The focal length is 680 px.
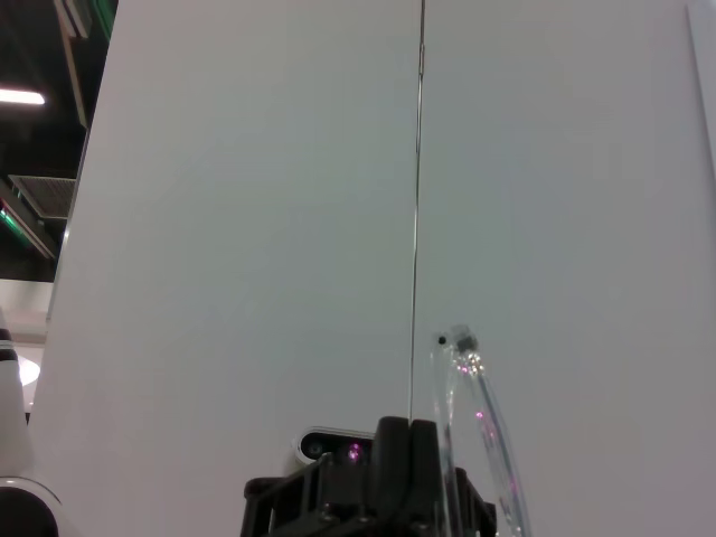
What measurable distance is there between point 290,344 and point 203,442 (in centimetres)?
13.7

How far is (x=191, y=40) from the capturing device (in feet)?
2.888

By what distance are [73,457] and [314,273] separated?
0.320 meters

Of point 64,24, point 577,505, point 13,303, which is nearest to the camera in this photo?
point 577,505

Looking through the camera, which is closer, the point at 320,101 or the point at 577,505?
the point at 577,505

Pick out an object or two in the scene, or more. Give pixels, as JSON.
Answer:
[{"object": "glasses", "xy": [484, 435]}]

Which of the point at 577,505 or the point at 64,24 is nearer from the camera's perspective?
the point at 577,505

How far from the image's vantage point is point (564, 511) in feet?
2.276

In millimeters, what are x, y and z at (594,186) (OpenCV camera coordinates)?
(275, -101, 820)

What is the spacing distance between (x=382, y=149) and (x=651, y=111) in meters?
0.339

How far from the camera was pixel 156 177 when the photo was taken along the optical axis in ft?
2.699

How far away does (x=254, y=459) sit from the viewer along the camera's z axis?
712 mm

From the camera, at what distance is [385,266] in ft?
2.578

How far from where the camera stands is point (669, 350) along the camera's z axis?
756 mm

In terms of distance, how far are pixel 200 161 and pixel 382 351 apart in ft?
1.056

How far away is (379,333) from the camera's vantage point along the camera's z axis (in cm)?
75.9

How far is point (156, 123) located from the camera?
0.843 metres

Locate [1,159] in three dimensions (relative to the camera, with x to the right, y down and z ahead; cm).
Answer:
(-178.0, -54.2, 334.7)
